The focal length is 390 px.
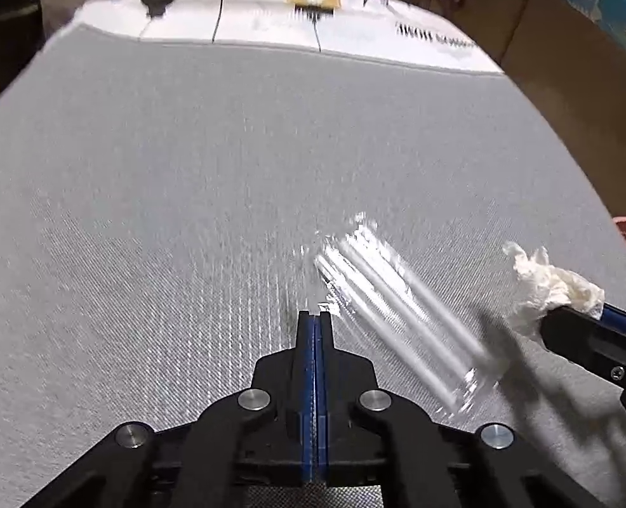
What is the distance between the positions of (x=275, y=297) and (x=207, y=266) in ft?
0.11

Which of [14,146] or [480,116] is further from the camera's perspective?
[480,116]

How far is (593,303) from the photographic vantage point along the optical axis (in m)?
0.12

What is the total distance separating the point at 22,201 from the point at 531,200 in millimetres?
307

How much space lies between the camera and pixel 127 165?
191 millimetres

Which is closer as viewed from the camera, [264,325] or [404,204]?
[264,325]

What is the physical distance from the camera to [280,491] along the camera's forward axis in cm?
11.8

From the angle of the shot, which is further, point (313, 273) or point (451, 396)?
point (313, 273)

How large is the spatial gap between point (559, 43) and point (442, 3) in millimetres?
536

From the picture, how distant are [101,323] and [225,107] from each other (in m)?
0.16

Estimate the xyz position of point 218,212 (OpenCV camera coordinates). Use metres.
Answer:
(-0.046, -0.020, 0.185)

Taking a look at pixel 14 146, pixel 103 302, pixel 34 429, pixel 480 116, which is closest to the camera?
pixel 34 429

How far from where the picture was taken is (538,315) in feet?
0.42

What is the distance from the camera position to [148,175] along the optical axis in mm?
189

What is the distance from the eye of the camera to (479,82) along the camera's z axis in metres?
0.33

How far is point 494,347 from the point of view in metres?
0.17

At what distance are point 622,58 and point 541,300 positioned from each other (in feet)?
2.11

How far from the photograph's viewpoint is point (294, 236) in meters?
0.18

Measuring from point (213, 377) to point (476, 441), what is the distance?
3.94 inches

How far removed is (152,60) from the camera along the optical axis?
0.26 m

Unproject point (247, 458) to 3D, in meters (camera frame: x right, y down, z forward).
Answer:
(-0.013, 0.040, 0.068)

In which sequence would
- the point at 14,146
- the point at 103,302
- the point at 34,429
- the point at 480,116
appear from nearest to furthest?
the point at 34,429, the point at 103,302, the point at 14,146, the point at 480,116

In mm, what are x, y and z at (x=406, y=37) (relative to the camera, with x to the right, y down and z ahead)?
(98, -224, 355)
